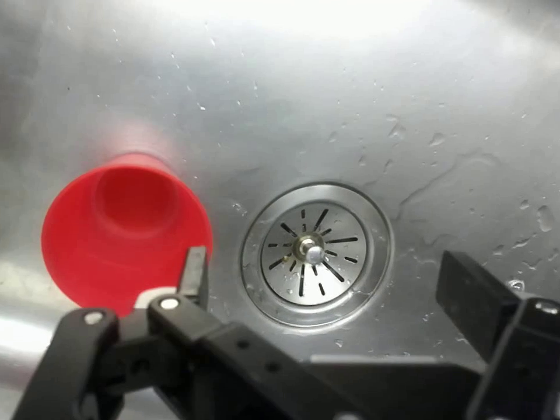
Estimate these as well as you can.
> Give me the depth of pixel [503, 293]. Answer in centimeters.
about 13.3 centimetres
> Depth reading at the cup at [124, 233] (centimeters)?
about 26.8 centimetres
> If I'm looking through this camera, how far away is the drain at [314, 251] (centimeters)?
about 30.9 centimetres
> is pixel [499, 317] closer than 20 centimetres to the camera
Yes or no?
yes
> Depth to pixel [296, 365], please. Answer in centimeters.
about 8.6 centimetres
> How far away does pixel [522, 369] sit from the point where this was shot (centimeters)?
about 8.9 centimetres
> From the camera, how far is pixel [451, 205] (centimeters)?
about 31.9 centimetres
